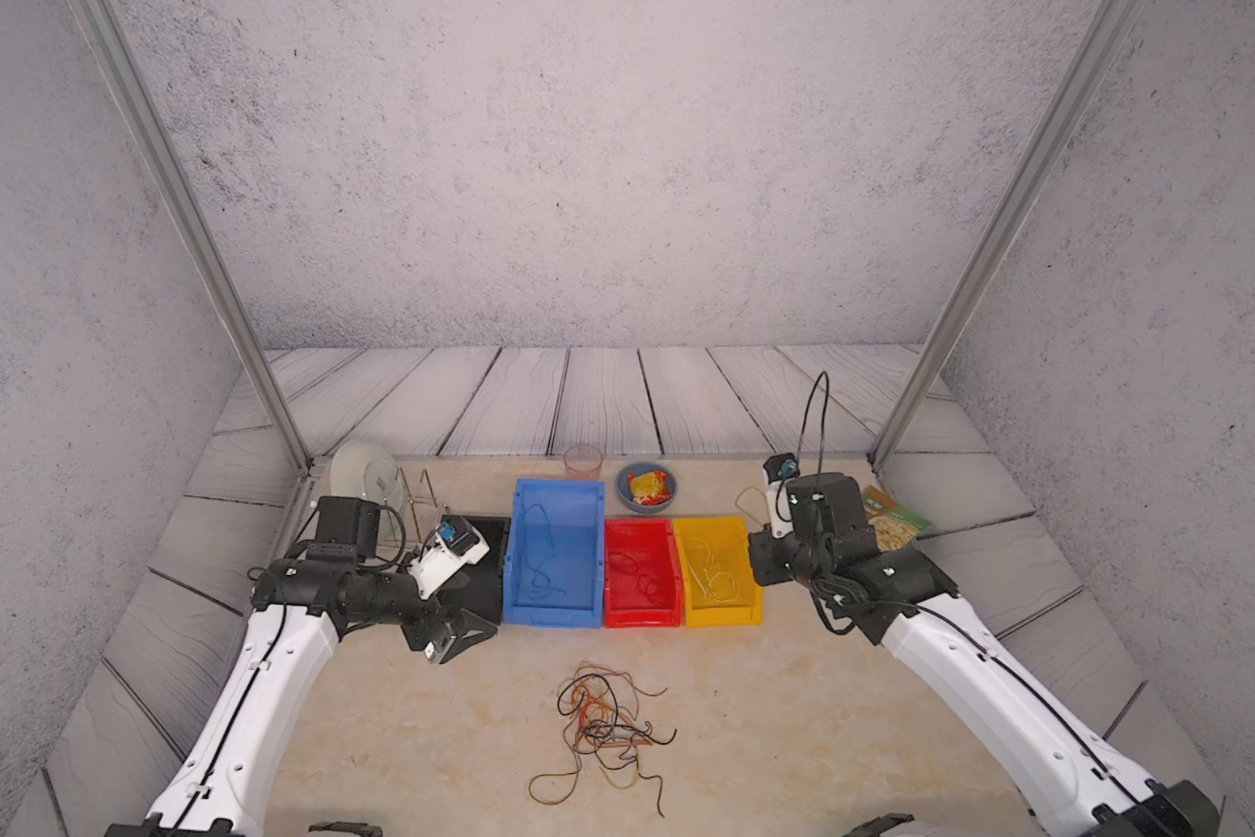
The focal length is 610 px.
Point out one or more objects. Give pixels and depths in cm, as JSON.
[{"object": "blue cable", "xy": [550, 530], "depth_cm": 110.9}, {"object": "tangled cable bundle", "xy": [598, 704], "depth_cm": 88.2}, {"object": "red yellow snack packet", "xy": [652, 488], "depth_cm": 113.6}, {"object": "blue bowl", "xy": [637, 468], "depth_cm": 116.8}, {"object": "red storage bin", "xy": [641, 592], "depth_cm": 103.1}, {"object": "pink plastic cup", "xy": [586, 463], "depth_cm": 115.3}]
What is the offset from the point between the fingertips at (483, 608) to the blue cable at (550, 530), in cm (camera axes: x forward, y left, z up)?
35.6, -7.8, 7.9
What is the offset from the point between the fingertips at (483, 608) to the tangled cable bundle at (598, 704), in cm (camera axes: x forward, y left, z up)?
12.9, -15.1, -16.1
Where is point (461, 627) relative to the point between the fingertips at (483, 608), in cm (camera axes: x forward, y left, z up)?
-9.8, 1.1, -0.4
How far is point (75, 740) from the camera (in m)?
0.684
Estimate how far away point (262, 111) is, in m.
0.804
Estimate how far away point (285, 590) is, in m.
0.532
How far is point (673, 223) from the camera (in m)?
0.918
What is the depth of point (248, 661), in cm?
48.3
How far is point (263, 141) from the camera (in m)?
0.831
